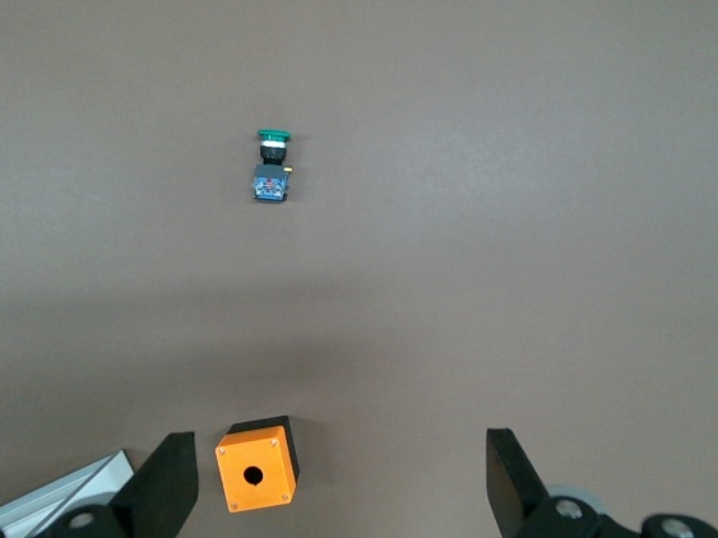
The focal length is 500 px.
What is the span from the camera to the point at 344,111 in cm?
56.7

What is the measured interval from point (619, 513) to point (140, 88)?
0.78 meters

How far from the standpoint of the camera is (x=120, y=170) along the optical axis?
0.59 meters

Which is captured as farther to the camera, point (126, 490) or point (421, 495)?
point (421, 495)

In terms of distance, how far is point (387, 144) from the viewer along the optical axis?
569mm

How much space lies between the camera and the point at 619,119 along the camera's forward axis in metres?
0.55

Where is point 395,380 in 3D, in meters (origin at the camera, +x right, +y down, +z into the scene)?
(0.045, 0.135, 0.602)

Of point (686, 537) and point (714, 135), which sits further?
point (714, 135)

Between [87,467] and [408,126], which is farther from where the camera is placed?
[87,467]

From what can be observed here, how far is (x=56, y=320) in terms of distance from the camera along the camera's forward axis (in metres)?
0.61

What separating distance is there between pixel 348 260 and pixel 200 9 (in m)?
0.34

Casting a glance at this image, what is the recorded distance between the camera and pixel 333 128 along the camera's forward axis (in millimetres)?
570

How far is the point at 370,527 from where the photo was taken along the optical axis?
626mm

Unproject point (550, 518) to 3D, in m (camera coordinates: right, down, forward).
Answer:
(0.040, 0.052, 0.102)

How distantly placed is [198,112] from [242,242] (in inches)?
6.29

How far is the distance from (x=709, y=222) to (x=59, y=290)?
78.1cm

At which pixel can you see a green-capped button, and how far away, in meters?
(269,165), 0.552 meters

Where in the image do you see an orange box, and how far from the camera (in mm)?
(256,465), 556 mm

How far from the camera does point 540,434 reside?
23.63 inches
